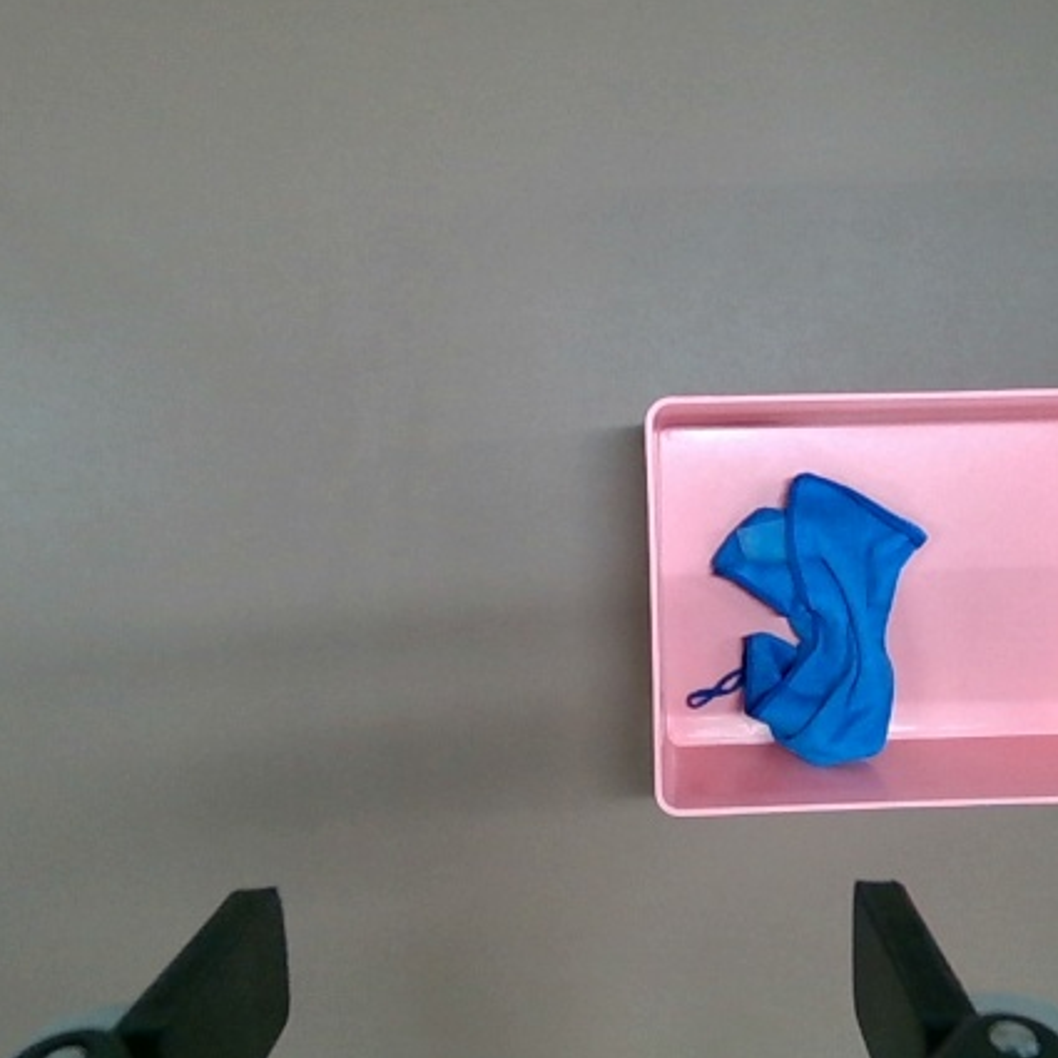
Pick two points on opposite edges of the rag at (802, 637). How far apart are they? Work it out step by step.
Actual size ~ 17.4 cm
Edges: (782, 746), (831, 482)
Size in the image = sqrt((831 - 782)**2 + (746 - 482)**2) = 269 px
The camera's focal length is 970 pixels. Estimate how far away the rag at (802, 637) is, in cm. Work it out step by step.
Depth = focal length * actual size / size in the image = 970 * 17.4 / 269 = 62.7 cm
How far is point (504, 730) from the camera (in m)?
0.66
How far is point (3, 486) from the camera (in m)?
0.64
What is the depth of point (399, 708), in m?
0.65
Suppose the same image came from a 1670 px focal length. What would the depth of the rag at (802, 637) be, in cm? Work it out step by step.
Depth = focal length * actual size / size in the image = 1670 * 17.4 / 269 = 108.0 cm
